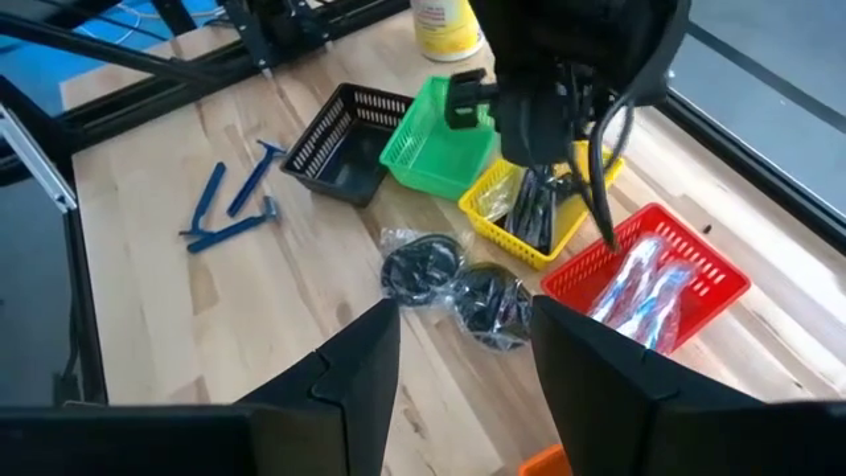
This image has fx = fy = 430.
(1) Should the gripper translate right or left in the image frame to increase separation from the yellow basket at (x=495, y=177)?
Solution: left
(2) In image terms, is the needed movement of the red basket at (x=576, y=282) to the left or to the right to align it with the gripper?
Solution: left
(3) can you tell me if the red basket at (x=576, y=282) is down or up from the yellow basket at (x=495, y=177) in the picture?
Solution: down
